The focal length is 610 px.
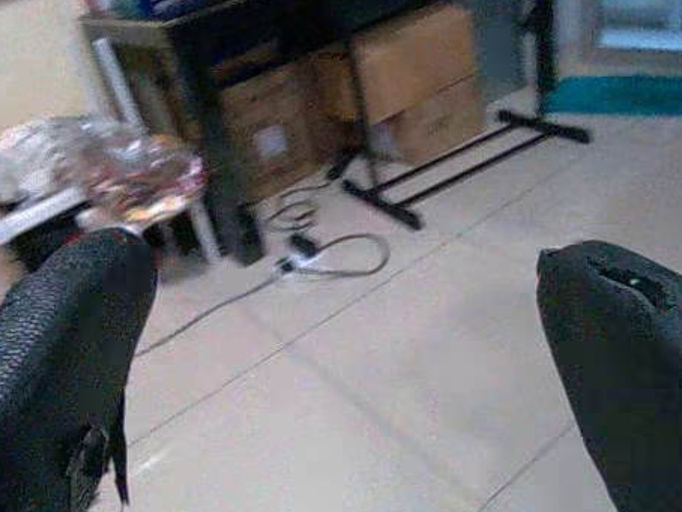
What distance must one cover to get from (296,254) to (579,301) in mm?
1454

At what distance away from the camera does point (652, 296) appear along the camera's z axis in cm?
7.8

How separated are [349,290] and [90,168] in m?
0.675

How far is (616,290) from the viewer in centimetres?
8.3

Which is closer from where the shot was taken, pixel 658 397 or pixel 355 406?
pixel 658 397

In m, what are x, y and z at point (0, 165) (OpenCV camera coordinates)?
(-0.902, -0.238, 1.554)

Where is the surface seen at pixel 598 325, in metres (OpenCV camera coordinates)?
(0.035, 0.009, 0.086)

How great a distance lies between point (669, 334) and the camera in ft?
0.239

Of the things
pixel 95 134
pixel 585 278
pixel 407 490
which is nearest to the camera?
pixel 585 278

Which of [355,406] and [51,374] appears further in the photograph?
[355,406]

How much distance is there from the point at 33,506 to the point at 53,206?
1684 millimetres

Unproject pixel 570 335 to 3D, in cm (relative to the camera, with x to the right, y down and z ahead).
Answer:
(3.4, 1.2, 9.4)

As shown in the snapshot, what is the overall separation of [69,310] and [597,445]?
74 mm

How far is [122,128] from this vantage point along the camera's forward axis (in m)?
1.481

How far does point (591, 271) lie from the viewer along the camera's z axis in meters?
0.090

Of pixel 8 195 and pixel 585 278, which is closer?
pixel 585 278

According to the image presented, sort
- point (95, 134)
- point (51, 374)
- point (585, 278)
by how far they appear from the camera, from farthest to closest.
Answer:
point (95, 134)
point (585, 278)
point (51, 374)

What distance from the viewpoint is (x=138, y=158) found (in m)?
1.356

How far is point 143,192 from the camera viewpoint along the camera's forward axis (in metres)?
1.408

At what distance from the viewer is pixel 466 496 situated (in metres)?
1.004

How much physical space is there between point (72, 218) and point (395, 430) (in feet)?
3.414

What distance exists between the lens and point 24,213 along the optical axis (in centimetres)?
155.0

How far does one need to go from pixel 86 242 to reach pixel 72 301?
0.069ft
